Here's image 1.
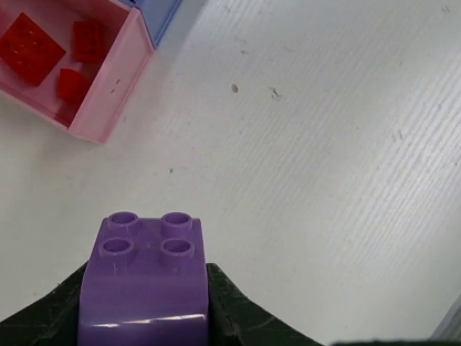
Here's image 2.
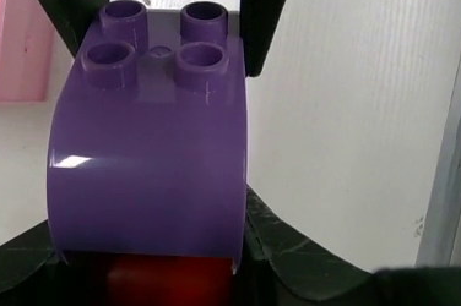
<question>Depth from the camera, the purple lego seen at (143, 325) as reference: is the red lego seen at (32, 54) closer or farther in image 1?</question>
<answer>Farther</answer>
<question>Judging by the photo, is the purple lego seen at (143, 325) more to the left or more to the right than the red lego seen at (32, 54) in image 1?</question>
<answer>Right</answer>
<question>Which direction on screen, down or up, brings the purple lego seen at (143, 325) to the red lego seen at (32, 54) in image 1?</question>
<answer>Up</answer>
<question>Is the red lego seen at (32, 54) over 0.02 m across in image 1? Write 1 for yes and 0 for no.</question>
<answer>1</answer>
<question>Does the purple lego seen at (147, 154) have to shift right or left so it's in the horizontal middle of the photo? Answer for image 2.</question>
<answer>Right</answer>
